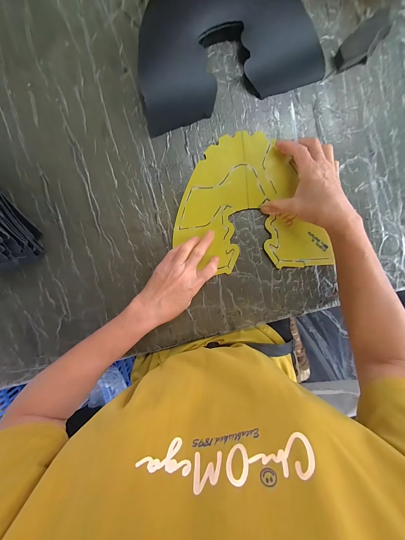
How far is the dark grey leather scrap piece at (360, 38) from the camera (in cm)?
31.9
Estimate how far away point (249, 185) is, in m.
0.353
